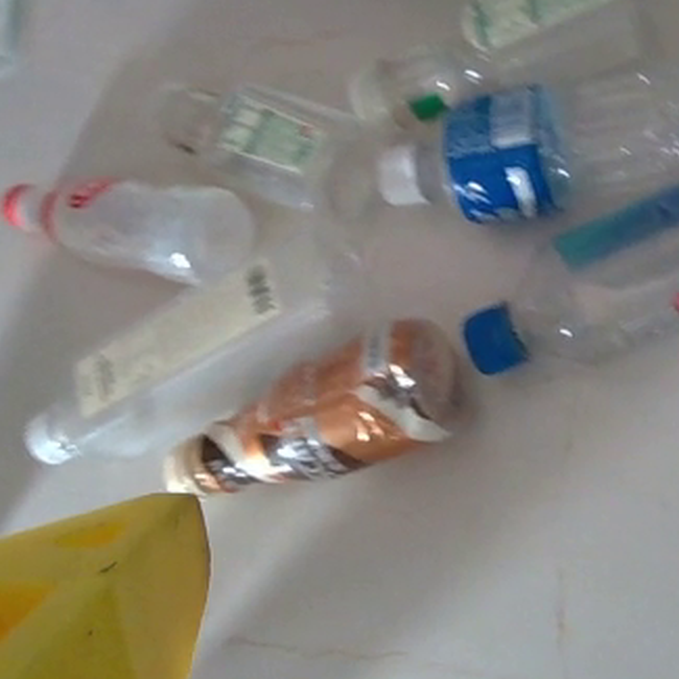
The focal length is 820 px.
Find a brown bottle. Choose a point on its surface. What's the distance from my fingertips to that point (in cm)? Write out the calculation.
Where the fingertips would meet: pixel (467, 536), depth ≈ 9.4 cm
Brown bottle: pixel (324, 410), depth ≈ 36.8 cm
Ahead = object depth − fingertip depth = 36.8 − 9.4 = 27.4 cm
Right of the fingertips ≈ -6.0 cm
Down from the fingertips ≈ 4.2 cm
Distance = √(ahead² + right² + down²) = √(27.4² + (-6.0)² + 4.2²) = 28.4 cm
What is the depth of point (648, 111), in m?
0.363
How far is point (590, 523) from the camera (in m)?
0.366
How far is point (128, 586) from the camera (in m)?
0.074
